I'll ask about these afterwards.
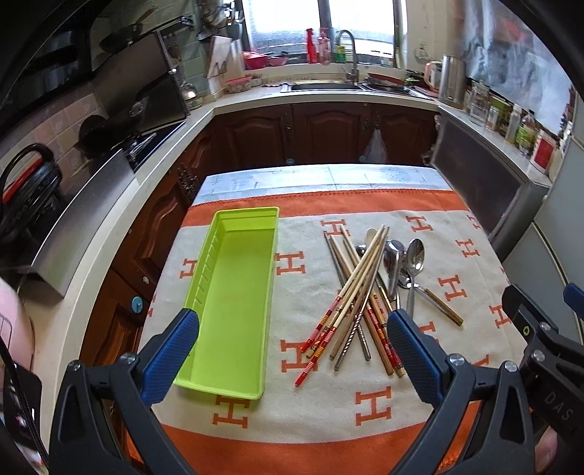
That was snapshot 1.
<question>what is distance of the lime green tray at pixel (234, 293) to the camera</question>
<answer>It's 13.3in away.</answer>
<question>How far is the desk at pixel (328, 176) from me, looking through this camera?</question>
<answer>About 20.9in from the camera.</answer>
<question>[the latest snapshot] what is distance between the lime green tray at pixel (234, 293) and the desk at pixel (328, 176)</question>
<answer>14.4in</answer>
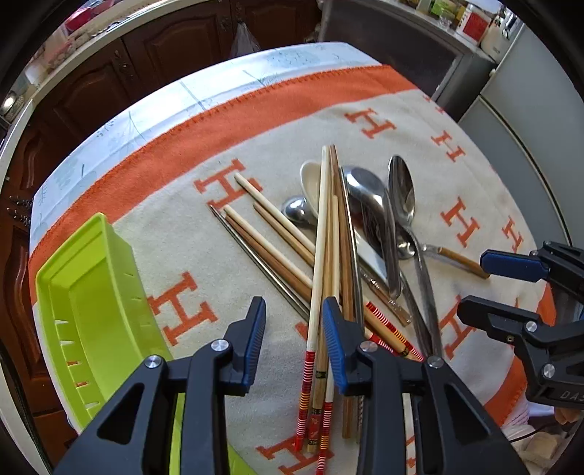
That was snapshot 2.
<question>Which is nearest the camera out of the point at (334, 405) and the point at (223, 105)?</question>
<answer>The point at (334, 405) is closer.</answer>
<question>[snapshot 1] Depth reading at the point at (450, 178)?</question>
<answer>32.6in.</answer>
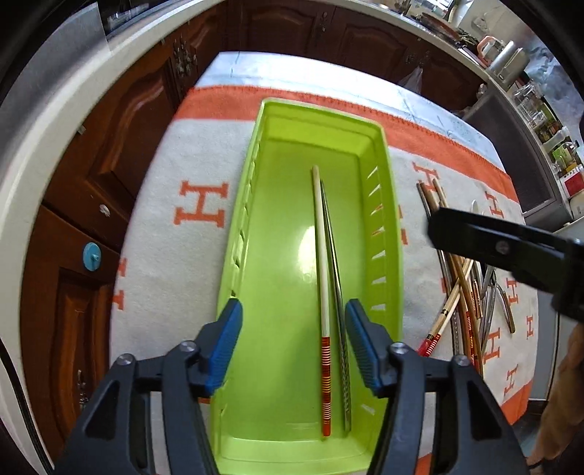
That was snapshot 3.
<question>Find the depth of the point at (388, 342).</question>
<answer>3.1in or so.</answer>
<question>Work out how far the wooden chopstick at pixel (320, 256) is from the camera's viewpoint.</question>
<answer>The camera is 7.2in from the wooden chopstick at pixel (320, 256).</answer>
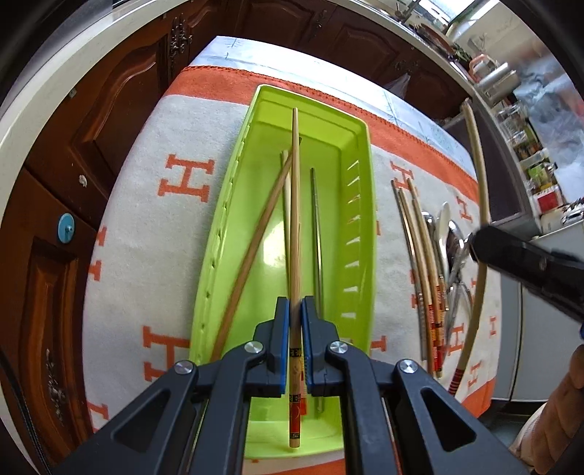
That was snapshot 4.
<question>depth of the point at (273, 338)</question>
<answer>Maybe 3.4in.</answer>
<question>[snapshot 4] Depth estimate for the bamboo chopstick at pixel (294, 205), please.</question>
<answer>Its depth is about 5.3in.</answer>
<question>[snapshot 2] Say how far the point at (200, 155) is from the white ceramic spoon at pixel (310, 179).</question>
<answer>4.5in</answer>
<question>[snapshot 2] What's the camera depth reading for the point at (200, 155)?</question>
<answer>7.7in or so.</answer>
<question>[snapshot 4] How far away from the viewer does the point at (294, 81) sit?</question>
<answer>Roughly 10.3in from the viewpoint.</answer>
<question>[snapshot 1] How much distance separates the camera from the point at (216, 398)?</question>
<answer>About 9.2in.</answer>
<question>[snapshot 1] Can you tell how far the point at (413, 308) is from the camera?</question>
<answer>Depth: 11.4in.</answer>
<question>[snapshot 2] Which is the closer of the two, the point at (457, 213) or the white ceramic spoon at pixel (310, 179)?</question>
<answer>Closer: the white ceramic spoon at pixel (310, 179)</answer>
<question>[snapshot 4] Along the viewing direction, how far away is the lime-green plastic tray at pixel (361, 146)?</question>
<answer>Roughly 7.9in.</answer>
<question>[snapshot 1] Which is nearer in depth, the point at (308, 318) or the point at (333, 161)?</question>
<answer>The point at (308, 318) sits closer.</answer>
